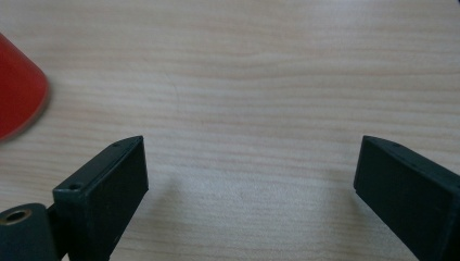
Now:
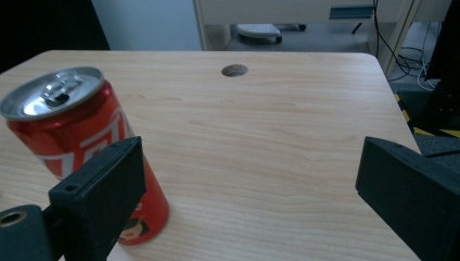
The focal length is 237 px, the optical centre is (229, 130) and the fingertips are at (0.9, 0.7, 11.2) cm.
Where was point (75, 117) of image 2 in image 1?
out of view
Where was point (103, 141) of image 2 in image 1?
out of view
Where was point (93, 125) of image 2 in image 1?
out of view
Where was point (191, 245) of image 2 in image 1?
[87, 138]
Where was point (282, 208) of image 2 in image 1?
[238, 73]
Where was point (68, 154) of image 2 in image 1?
out of view
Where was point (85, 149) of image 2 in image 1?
out of view
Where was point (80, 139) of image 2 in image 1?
out of view
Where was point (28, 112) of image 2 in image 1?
out of view
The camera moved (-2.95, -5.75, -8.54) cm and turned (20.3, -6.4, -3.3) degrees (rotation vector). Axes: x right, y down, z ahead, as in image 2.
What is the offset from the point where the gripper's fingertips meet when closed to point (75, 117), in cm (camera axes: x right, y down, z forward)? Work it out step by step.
In image 1: out of view, so can't triangulate
Depth by eye ≈ 12.3 cm
Right of the camera = (x − centre x) × depth / focal length = (75 − 229) × 12.3 / 237 = -8.0 cm
Down from the camera = (y − centre y) × depth / focal length = (117 − 130) × 12.3 / 237 = -0.7 cm
Offset = (right, down, depth) − fingertips = (-8.0, -0.7, 12.3) − (0.9, 0.7, 11.2) = (-8.9, -1.4, 1.1) cm
Between the fingers? no
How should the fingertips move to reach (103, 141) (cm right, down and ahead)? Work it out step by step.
In image 1: out of view, so can't triangulate
Depth by eye ≈ 13.8 cm
Right of the camera = (x − centre x) × depth / focal length = (103 − 229) × 13.8 / 237 = -7.3 cm
Down from the camera = (y − centre y) × depth / focal length = (141 − 130) × 13.8 / 237 = 0.6 cm
Offset = (right, down, depth) − fingertips = (-7.3, 0.6, 13.8) − (0.9, 0.7, 11.2) = (-8.2, -0.1, 2.6) cm
Between the fingers? no
